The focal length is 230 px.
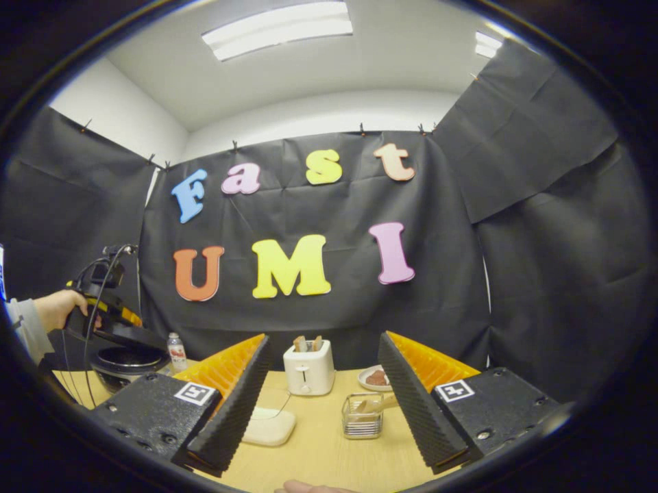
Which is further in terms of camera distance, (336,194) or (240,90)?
(240,90)

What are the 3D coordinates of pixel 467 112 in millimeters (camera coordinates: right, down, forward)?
(785, -854, 823)

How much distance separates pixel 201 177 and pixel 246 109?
4.783 ft

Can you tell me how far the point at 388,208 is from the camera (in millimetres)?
1054

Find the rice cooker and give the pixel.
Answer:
[127,361]

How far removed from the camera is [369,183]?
3.657ft

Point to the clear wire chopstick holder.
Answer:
(362,416)

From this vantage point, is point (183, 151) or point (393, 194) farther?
point (183, 151)

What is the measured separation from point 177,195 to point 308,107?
149.0 centimetres

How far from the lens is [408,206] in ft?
3.36

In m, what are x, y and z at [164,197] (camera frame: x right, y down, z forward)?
(-1.081, -0.377, 1.126)

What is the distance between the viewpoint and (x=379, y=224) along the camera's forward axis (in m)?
1.02

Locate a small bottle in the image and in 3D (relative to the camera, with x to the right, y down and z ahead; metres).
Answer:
(176,352), at (-0.565, 0.448, 0.586)

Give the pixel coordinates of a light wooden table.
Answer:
[318, 445]

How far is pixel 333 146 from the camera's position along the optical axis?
4.074 feet

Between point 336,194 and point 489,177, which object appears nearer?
point 489,177

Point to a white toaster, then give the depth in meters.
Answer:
[310, 366], 0.524 meters

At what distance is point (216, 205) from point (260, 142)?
1.947 feet

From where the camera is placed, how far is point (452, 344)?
2.594 ft

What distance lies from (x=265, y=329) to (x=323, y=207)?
28.34 inches

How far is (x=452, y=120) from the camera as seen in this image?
96.6 centimetres

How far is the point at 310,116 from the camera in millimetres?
1642
